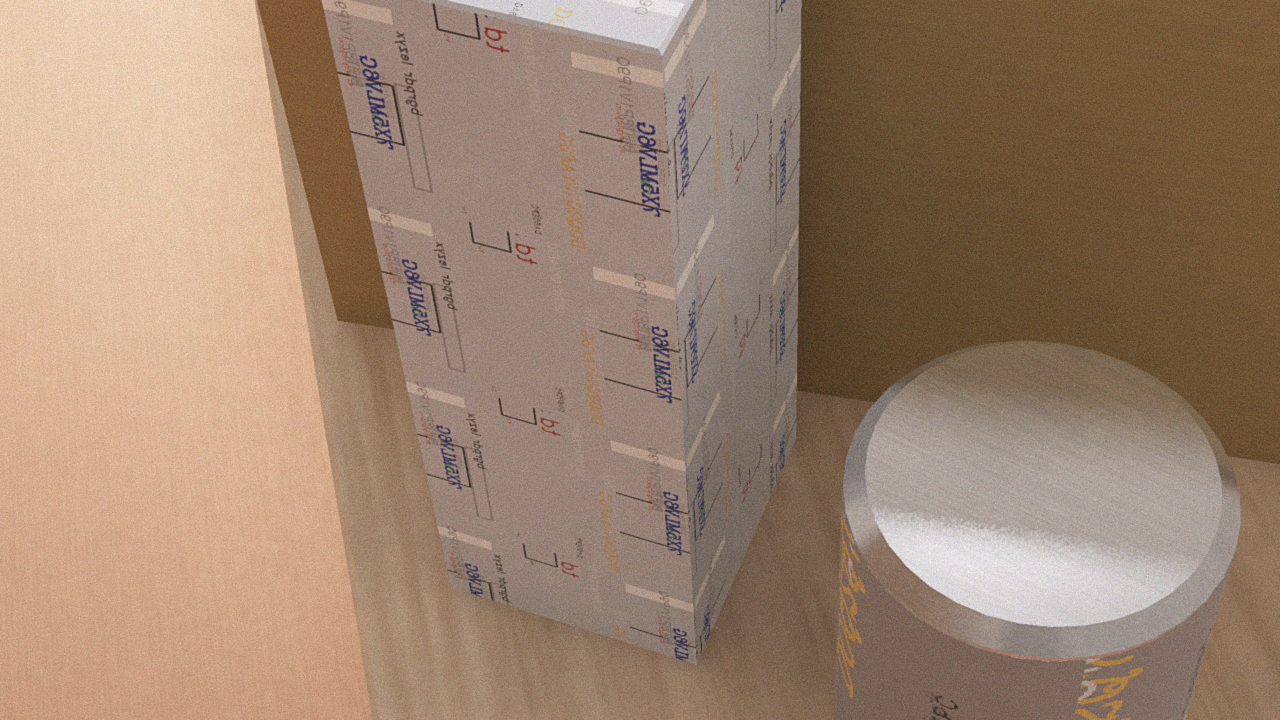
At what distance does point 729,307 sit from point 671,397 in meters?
0.028

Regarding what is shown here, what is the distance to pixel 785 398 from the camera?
50.2 cm

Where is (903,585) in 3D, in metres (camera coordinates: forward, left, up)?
(0.370, -0.048, -0.041)

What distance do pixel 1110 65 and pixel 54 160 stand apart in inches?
46.49

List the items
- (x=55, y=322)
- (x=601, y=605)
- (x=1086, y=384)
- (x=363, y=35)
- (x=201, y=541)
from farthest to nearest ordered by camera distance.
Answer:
1. (x=55, y=322)
2. (x=201, y=541)
3. (x=601, y=605)
4. (x=1086, y=384)
5. (x=363, y=35)

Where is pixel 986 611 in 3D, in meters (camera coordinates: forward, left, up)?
(0.363, -0.062, -0.045)

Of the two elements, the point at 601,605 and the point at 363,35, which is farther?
the point at 601,605

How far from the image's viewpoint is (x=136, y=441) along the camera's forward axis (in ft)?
4.301

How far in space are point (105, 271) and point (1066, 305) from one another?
1036 millimetres

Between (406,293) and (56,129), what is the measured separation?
3.821ft

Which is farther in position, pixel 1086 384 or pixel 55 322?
pixel 55 322

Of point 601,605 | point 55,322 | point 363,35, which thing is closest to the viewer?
point 363,35

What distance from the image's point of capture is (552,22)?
344 millimetres

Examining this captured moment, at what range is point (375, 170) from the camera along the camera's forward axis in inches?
15.37

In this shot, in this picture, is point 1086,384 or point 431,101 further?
point 1086,384

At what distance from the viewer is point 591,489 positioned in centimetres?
44.5

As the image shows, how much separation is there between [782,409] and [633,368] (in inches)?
4.07

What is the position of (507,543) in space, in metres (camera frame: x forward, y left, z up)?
(0.477, 0.031, -0.043)

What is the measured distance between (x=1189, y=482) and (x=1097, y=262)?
0.353ft

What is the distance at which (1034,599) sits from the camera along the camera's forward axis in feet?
1.194

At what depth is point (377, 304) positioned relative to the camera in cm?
55.3

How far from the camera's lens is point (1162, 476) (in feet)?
1.246

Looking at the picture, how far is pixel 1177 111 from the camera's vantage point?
1.429ft
